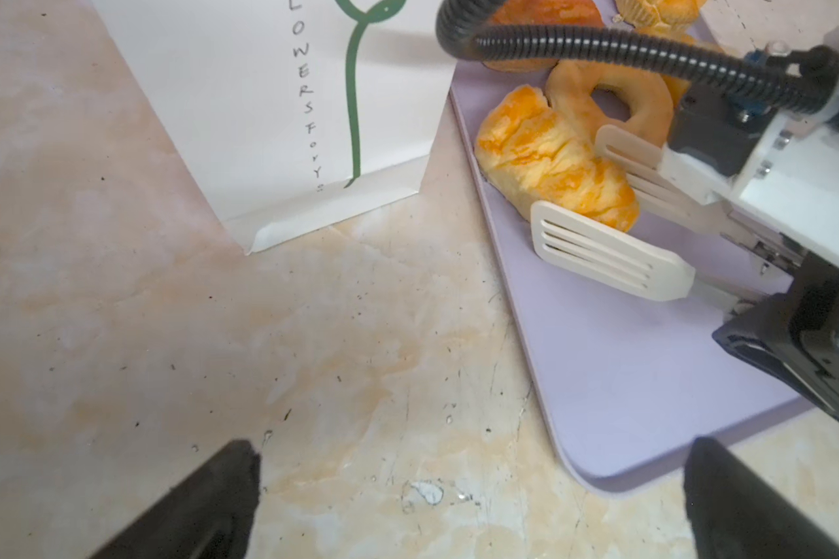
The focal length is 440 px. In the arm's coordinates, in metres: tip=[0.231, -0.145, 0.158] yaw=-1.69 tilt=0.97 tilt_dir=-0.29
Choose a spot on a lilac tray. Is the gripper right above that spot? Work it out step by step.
Lilac tray: at (616, 371)
Going straight down, the gripper lands at: (396, 465)
Offset right in the picture ≈ 0.129 m
Offset up in the picture ≈ 0.046 m
Picture right, in the arm's axes = (cos(yaw), sin(yaw)) = (cos(-1.69), sin(-1.69)) = (-0.119, -0.993)
Picture up, in the arm's axes = (-sin(yaw), cos(yaw)) = (0.993, -0.119)
Move = offset right × picture right + offset up × picture up = 0.129 × (-0.119, -0.993) + 0.046 × (0.993, -0.119) = (0.030, -0.134) m
New position = tip + move = (0.231, -0.145) + (0.030, -0.134) = (0.261, -0.279) m
Length of the move = √(0.030² + (-0.134)²) = 0.137 m
Lined up (within 0.02 m)? 0.137 ≥ 0.02, so no
